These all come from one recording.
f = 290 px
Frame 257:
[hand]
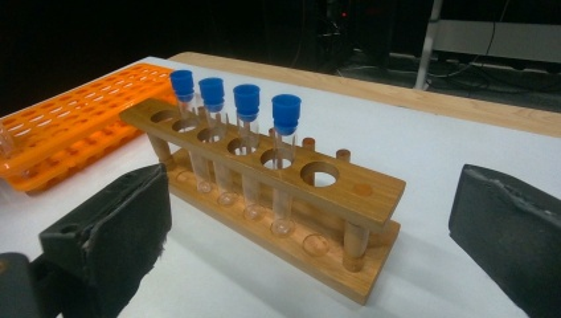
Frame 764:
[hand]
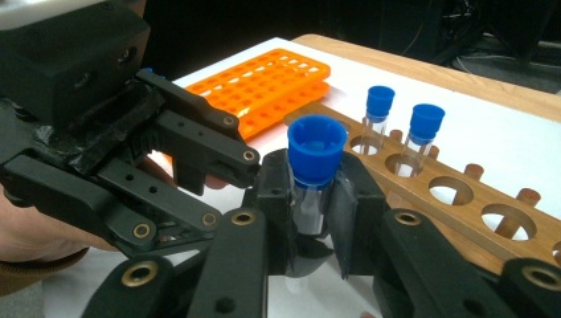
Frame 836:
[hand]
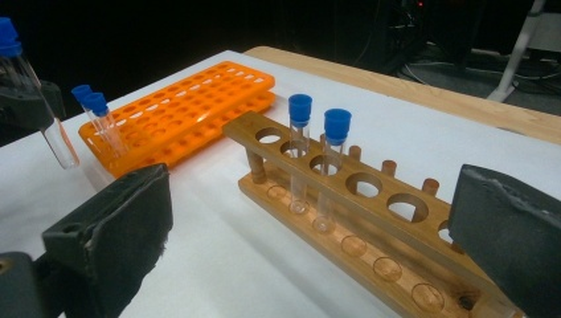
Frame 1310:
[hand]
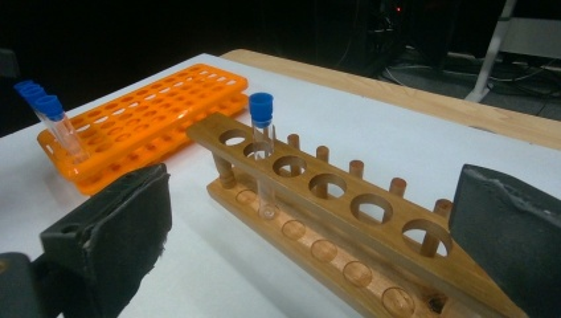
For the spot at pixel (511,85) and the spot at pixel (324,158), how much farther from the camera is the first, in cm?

about 135.7 centimeters

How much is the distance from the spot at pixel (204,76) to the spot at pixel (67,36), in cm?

about 75.4 centimeters

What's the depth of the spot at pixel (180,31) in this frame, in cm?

about 123.1 centimeters

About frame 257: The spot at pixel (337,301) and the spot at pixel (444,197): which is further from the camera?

the spot at pixel (444,197)

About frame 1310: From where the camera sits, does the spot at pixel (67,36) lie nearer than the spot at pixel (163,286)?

no

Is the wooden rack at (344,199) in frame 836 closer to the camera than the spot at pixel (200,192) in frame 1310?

yes

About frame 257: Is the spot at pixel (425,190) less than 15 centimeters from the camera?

no

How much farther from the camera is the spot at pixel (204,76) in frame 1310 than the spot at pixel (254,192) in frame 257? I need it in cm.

20.0 centimeters

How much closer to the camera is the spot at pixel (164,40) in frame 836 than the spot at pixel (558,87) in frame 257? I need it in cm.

42.3 centimeters

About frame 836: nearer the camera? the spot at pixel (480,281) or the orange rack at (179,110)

the spot at pixel (480,281)

